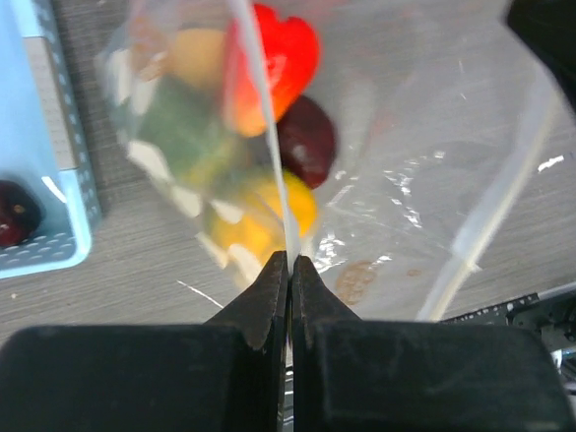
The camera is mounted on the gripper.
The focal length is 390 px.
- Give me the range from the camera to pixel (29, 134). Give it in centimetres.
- Depth: 31.1 centimetres.
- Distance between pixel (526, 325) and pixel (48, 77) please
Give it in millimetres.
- I'd say 522 millimetres.
